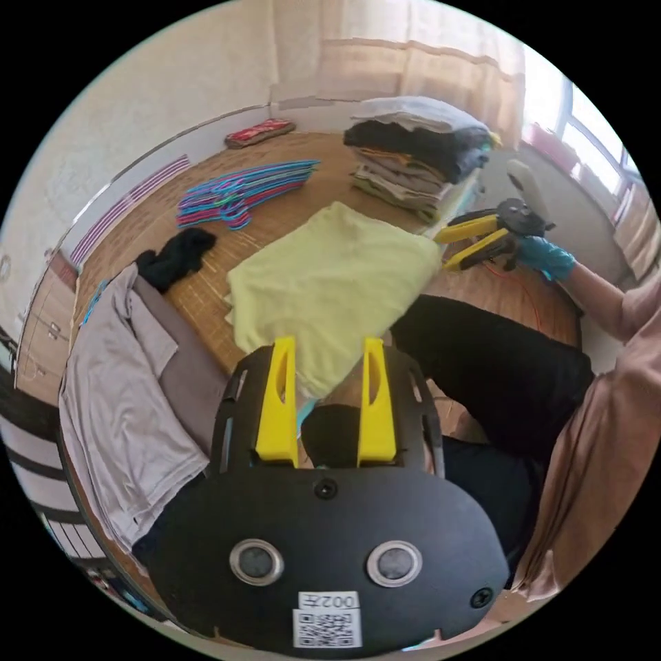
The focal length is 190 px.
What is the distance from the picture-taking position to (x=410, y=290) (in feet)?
0.859

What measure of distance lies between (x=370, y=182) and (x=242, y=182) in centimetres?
38.7

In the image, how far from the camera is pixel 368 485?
0.153ft

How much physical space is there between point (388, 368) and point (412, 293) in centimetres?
20.4

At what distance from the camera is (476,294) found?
41.38 inches

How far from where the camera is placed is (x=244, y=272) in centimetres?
32.0

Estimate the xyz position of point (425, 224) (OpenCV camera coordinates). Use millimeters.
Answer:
(261, -317, 464)

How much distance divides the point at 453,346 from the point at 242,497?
35.8 cm

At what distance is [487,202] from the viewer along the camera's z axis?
1.039 meters

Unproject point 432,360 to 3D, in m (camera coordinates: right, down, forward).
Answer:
(0.195, 0.048, 0.354)

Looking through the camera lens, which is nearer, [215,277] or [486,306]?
[215,277]

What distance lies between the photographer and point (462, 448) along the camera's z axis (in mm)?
236

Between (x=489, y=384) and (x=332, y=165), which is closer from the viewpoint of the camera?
(x=489, y=384)

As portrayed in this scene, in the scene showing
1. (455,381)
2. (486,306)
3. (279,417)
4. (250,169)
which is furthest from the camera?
(486,306)

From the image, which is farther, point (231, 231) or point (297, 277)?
point (231, 231)

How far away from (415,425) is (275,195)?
73.5cm

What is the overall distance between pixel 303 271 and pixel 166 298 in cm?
37.4

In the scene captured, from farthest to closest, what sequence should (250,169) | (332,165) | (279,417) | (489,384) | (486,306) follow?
1. (486,306)
2. (332,165)
3. (250,169)
4. (489,384)
5. (279,417)

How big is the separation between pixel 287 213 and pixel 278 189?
0.142m

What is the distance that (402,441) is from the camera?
63mm

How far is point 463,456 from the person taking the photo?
222 mm

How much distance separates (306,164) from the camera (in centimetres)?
45.9

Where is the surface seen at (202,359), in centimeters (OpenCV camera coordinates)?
(-22.0, 3.8, 28.1)
